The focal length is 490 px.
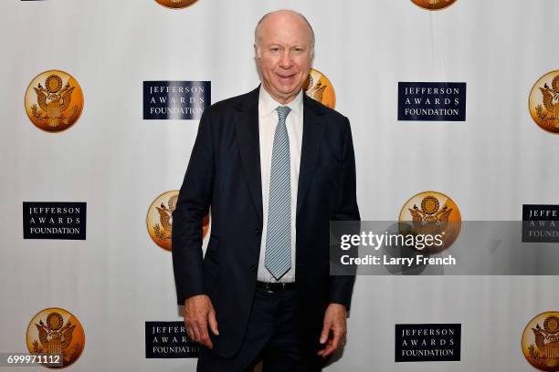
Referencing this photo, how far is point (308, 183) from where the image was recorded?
1457mm

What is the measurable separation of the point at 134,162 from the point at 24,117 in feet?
1.62

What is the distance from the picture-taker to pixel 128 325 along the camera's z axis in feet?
6.70

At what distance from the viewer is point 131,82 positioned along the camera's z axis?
1.99 m

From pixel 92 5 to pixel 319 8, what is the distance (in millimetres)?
924

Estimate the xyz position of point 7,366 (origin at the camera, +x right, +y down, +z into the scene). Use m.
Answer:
(-1.16, 0.77, 2.06)

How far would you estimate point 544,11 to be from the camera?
2053 millimetres

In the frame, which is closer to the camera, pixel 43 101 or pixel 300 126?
pixel 300 126

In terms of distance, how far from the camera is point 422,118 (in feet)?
6.72

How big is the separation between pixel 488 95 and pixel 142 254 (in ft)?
5.26

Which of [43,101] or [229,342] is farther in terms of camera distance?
[43,101]

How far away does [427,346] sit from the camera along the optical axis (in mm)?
2111

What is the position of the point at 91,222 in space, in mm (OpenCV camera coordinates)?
(-780, 154, 2018)

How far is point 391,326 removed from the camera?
2.09 meters

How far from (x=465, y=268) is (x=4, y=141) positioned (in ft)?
6.59

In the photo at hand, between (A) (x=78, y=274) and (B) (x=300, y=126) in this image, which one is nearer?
(B) (x=300, y=126)

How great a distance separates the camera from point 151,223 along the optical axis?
6.63 feet

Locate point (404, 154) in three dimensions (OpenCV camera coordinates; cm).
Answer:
(53, -13, 205)

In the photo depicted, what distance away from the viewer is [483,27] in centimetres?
204

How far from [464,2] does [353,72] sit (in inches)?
21.7

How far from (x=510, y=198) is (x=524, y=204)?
72mm
